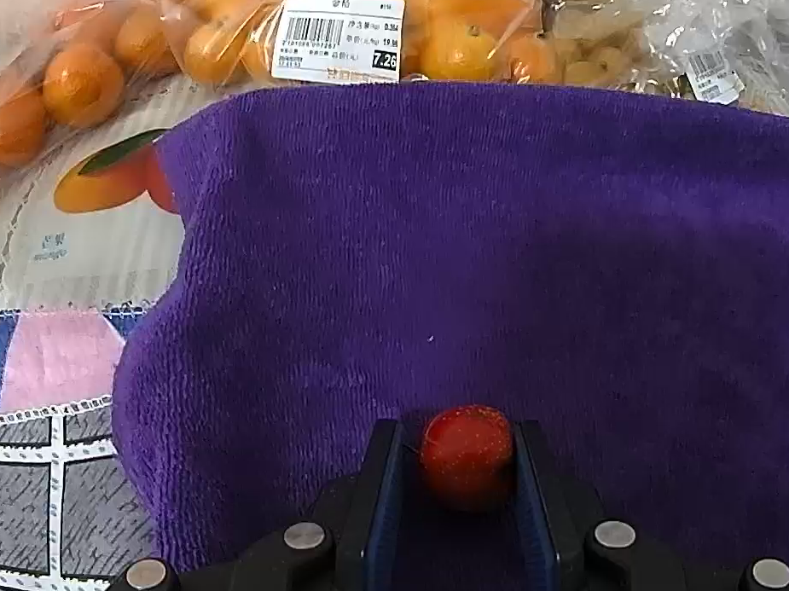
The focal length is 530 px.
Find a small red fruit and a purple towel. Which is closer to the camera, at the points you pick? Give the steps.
Small red fruit: pixel (467, 458), depth ~ 10.9 cm
Purple towel: pixel (551, 266), depth ~ 16.0 cm
Depths: 10.9 < 16.0
Answer: small red fruit
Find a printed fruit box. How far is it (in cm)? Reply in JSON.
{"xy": [39, 232], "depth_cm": 15.2}
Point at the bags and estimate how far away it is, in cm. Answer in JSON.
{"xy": [210, 27], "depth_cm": 18.8}
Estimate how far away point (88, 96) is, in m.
0.175
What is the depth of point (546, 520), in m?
0.081
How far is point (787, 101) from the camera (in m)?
0.185
